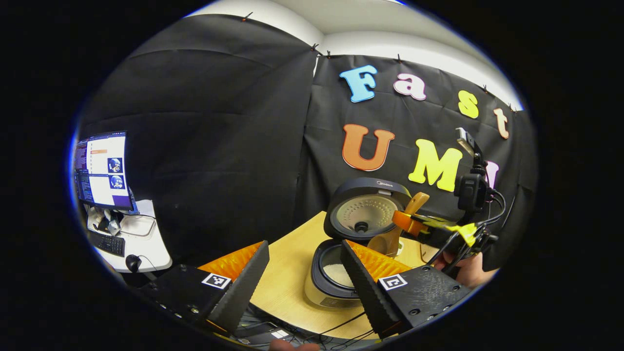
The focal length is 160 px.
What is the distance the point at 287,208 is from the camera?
1.129m

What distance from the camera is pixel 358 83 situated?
866 mm

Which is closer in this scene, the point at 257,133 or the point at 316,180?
the point at 257,133

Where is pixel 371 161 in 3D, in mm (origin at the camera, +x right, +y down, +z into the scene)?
(365, -102, 897)

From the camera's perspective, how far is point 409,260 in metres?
0.501

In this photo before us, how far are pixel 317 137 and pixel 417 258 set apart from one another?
1.009 metres

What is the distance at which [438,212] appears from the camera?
0.713 meters

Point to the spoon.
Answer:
[389,237]

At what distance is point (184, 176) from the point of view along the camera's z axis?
1.732 feet

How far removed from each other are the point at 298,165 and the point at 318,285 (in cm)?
92.1

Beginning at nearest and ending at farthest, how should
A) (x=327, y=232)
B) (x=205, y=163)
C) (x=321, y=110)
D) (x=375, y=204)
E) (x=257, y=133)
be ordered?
(x=375, y=204), (x=327, y=232), (x=205, y=163), (x=257, y=133), (x=321, y=110)

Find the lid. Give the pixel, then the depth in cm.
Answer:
(365, 209), 37.5 cm

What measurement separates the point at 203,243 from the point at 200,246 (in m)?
0.028

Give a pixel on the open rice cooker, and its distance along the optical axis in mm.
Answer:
(336, 273), 367 mm

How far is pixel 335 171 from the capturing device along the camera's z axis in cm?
99.5

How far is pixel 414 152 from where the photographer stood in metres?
0.773

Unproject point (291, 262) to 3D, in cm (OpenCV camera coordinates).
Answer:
(-6.9, 34.0, 46.2)

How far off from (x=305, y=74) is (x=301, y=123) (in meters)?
0.430

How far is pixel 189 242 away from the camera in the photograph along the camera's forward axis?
57.4 cm

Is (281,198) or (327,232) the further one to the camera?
(281,198)
